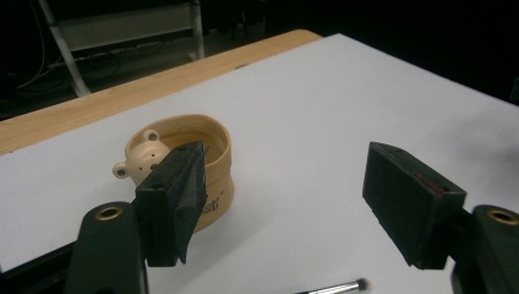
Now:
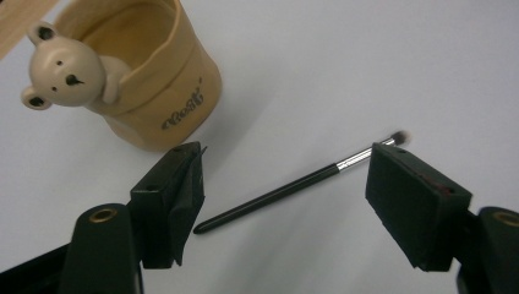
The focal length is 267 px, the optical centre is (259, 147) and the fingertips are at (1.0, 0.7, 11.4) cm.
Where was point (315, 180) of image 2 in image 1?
out of view
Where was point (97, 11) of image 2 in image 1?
[172, 129]
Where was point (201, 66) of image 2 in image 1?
[226, 184]
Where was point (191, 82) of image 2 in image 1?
[216, 192]
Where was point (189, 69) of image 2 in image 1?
[219, 183]
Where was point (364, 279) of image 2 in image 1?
out of view
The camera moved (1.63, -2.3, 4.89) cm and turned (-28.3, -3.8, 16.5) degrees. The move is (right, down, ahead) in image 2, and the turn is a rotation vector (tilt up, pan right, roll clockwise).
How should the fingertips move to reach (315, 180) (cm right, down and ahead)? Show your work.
Match in image 1: out of view, so can't triangulate
Depth ≈ 17.2 cm
Right of the camera = (x - centre x) × depth / focal length = (315 - 259) × 17.2 / 267 = 3.6 cm
Down from the camera = (y - centre y) × depth / focal length = (180 - 147) × 17.2 / 267 = 2.1 cm
Offset = (right, down, depth) - fingertips = (3.6, 2.1, 17.2) - (1.0, 0.7, 11.4) = (2.6, 1.4, 5.8) cm
Between the fingers? no
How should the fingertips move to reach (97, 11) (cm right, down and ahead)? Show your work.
Match in image 1: (172, 129)
Lens distortion: small
Corrected for the turn = (172, 129) rotated by (28.3, 3.8, -16.5) degrees = (158, 12)
Disparity in x = 158 - 97 = 61 px
Pixels from centre = 158 - 259 = -101 px
Depth = (focal length × move right - pixels from centre × move ahead) / disparity = (267 × 1.63 - (-101) × 4.89) / 61 = (435.21 - (-493.89)) / 61 = 929.1 / 61 = 15.2 cm
Right of the camera ≈ -9.4 cm
Down from the camera ≈ -7.8 cm
Offset = (right, down, depth) - fingertips = (-9.4, -7.8, 15.2) - (1.0, 0.7, 11.4) = (-10.4, -8.5, 3.8) cm
Between the fingers? no
